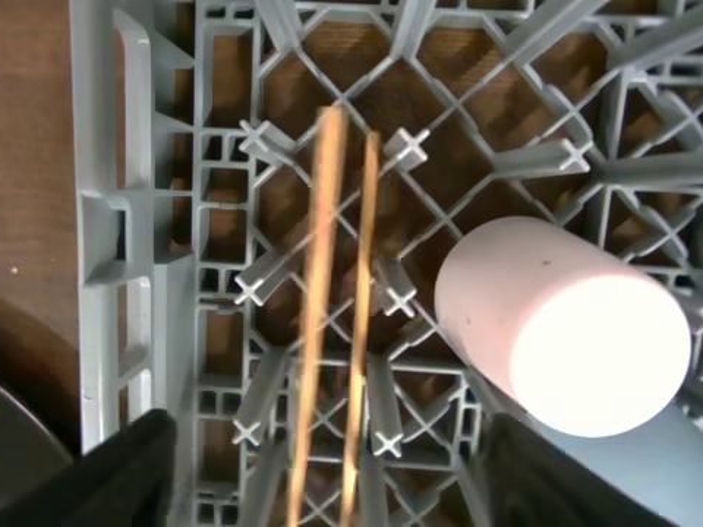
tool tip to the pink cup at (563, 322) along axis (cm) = 5.4
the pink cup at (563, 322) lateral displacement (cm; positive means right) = +7.3
